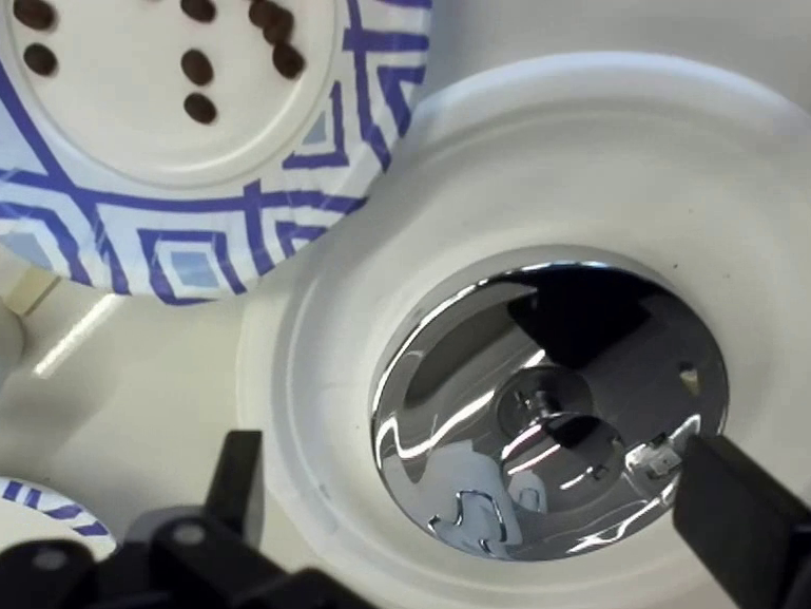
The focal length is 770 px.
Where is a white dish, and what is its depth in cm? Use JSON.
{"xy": [634, 154], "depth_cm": 24.5}
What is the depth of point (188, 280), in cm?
22.9
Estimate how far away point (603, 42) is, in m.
0.235
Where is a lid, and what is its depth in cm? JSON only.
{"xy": [554, 386], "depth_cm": 27.6}
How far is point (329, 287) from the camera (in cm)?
26.4
